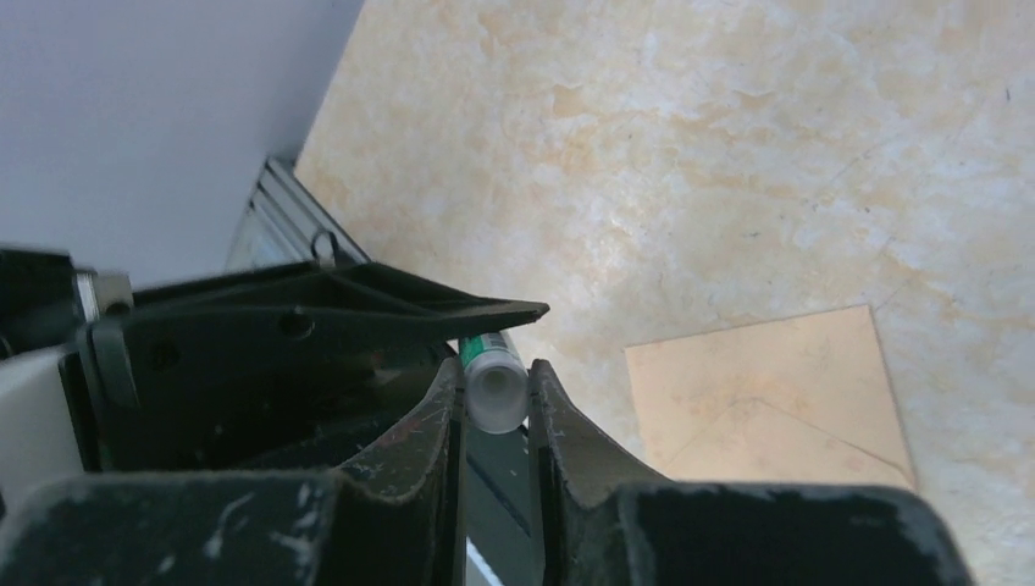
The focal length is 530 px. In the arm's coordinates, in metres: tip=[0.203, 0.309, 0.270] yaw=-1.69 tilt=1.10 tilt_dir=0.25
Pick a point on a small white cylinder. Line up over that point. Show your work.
Small white cylinder: pixel (504, 363)
Where the gripper would land: (725, 361)
Error right in the image ≈ 0.005 m (as if seen from straight overhead; perspective puts the point's pixel left of the landing spot)
Error up in the image ≈ 0.002 m
Image right, in the arm's axes = (cos(yaw), sin(yaw)) = (cos(-1.69), sin(-1.69)) = (-0.119, -0.993)
Image up, in the arm's axes = (-sin(yaw), cos(yaw)) = (0.993, -0.119)
Move = error right * image right + error up * image up = 0.005 * (-0.119, -0.993) + 0.002 * (0.993, -0.119) = (0.001, -0.005) m
Goal = tip + move = (0.203, 0.309) + (0.001, -0.005) = (0.204, 0.304) m
Length of the move = sqrt(0.001^2 + (-0.005)^2) = 0.005 m
Lined up before moving (within 0.02 m)? 0.005 < 0.02, so yes
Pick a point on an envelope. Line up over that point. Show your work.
Envelope: pixel (763, 399)
Where the gripper would land: (725, 361)
Error right in the image ≈ 0.023 m
Error up in the image ≈ -0.024 m
Image right, in the arm's axes = (cos(yaw), sin(yaw)) = (cos(-1.69), sin(-1.69)) = (-0.119, -0.993)
Image up, in the arm's axes = (-sin(yaw), cos(yaw)) = (0.993, -0.119)
Move = error right * image right + error up * image up = 0.023 * (-0.119, -0.993) + (-0.024) * (0.993, -0.119) = (-0.027, -0.020) m
Goal = tip + move = (0.203, 0.309) + (-0.027, -0.020) = (0.176, 0.289) m
Length of the move = sqrt((-0.027)^2 + (-0.020)^2) = 0.034 m
Lined up before moving (within 0.02 m)? 0.034 >= 0.02, so no
